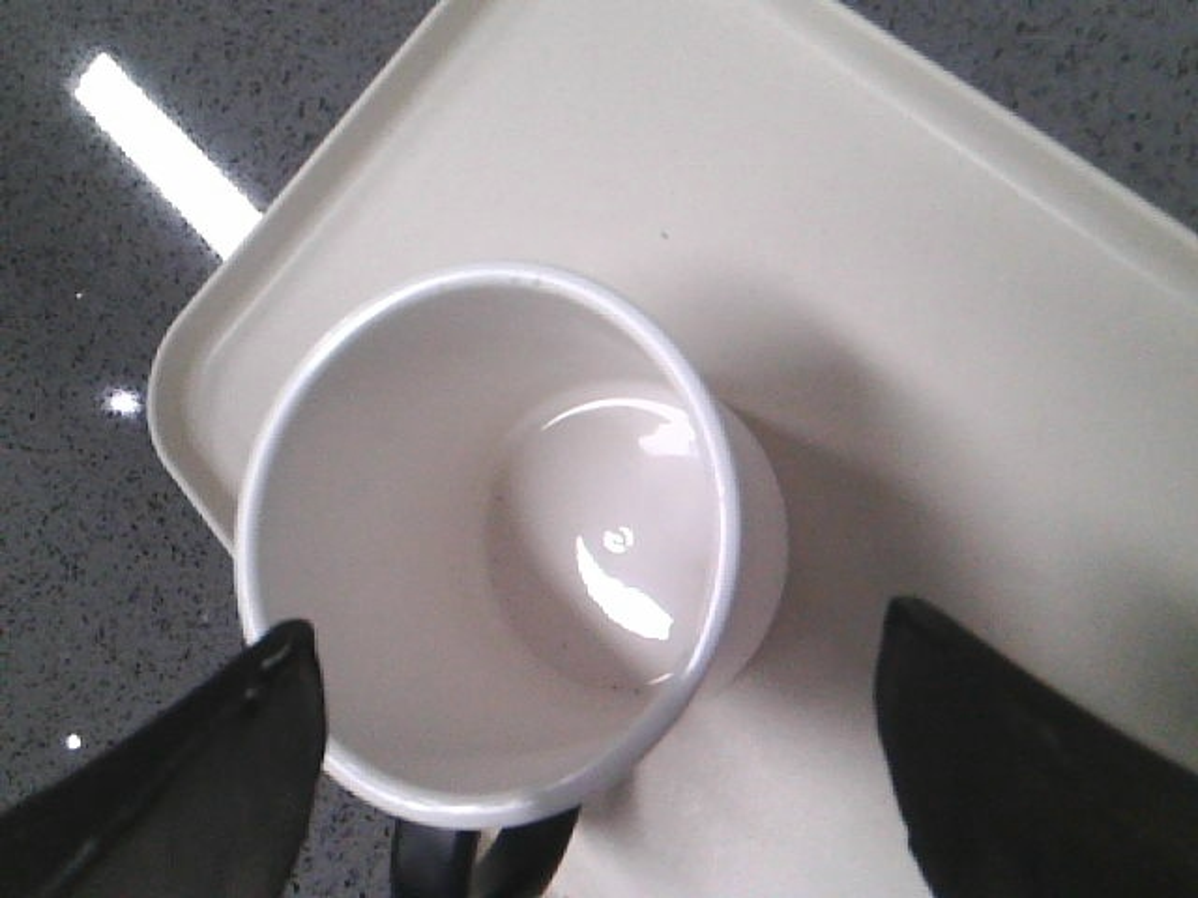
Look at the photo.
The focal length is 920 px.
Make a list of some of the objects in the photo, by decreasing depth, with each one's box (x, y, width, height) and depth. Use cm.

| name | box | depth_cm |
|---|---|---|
| white mug | [236, 264, 550, 567] | 24.7 |
| white tray | [150, 0, 1048, 898] | 21.8 |

